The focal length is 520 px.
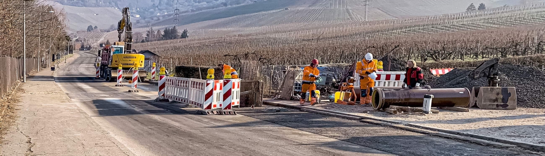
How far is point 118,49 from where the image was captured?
3750cm

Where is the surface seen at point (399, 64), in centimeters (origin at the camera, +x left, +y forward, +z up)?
(-646, 2658, 67)

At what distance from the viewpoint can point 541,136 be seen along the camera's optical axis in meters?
10.0

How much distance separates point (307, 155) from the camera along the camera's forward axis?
321 inches

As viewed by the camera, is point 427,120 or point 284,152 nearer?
point 284,152

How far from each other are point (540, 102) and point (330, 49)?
34225 millimetres

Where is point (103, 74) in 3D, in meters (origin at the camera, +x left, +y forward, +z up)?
(13.03, 40.25, 0.24)

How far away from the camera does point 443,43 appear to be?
46.4 metres

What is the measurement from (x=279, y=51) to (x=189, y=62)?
8.99 metres

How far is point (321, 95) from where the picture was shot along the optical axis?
2081cm

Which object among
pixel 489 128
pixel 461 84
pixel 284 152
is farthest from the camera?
pixel 461 84

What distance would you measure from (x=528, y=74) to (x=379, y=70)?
5.19 m

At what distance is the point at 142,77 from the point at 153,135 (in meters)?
26.1

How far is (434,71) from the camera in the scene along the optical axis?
25.5 meters

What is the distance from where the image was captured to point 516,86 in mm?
17469

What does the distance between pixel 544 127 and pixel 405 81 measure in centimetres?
461

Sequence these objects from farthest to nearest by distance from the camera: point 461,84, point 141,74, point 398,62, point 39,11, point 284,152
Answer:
1. point 39,11
2. point 141,74
3. point 398,62
4. point 461,84
5. point 284,152

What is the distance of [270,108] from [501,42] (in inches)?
1497

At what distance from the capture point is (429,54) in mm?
45281

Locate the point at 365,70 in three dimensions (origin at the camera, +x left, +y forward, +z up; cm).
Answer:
(-283, 1587, 24)

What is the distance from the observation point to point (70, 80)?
3759 centimetres

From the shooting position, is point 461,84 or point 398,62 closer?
point 461,84

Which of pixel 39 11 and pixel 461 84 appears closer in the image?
pixel 461 84
